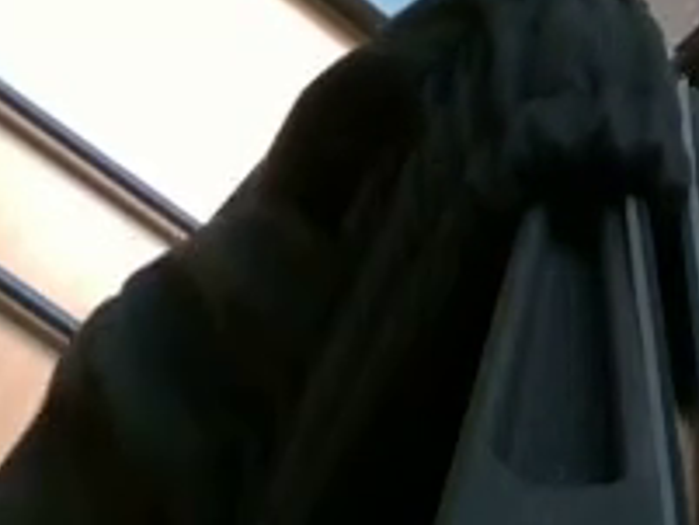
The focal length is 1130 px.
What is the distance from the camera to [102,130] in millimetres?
1283

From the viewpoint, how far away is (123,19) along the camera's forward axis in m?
1.335

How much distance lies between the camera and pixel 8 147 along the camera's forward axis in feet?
4.108

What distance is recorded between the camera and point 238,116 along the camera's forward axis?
4.375 feet

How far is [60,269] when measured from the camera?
1227 mm

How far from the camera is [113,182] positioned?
4.156 feet

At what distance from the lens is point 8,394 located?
117.4 cm
